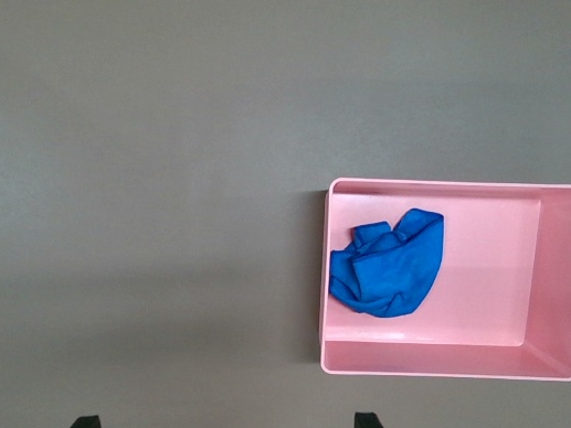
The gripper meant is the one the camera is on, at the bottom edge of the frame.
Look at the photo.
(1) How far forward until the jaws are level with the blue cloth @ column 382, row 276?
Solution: Estimated 16.1 inches.
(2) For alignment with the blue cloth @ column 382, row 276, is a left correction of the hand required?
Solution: No
